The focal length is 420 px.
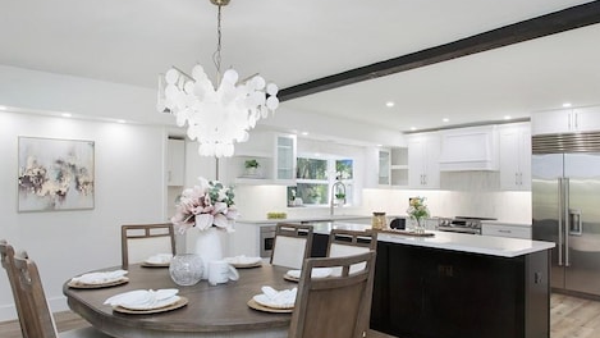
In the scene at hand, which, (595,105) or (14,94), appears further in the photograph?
(595,105)

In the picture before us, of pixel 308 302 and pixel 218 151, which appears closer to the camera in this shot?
pixel 308 302

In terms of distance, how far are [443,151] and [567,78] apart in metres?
2.90

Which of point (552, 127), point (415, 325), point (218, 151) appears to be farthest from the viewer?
point (552, 127)

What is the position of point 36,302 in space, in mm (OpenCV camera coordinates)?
(-959, 490, 1552)

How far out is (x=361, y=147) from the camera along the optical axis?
7521mm

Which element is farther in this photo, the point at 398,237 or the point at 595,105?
the point at 595,105

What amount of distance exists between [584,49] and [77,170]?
15.8 feet

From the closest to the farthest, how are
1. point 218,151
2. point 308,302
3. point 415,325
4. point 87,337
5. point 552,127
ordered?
1. point 308,302
2. point 87,337
3. point 218,151
4. point 415,325
5. point 552,127

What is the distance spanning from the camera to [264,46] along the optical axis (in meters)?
3.32

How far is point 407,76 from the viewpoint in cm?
405

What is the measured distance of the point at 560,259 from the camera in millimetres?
5049

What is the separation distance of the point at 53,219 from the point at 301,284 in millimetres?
3846

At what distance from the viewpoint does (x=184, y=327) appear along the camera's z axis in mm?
1687

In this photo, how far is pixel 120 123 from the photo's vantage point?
15.8ft

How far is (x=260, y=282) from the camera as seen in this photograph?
97.0 inches

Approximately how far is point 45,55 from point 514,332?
4.30 metres

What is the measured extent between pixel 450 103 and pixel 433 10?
271 cm

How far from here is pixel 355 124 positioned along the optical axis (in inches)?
261

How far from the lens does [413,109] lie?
5541 millimetres

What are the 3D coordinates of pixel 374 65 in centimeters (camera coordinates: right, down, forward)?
(65, -89, 367)

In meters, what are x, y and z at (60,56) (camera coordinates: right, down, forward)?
(-2.01, -0.94, 3.69)

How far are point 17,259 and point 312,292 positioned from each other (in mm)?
1159
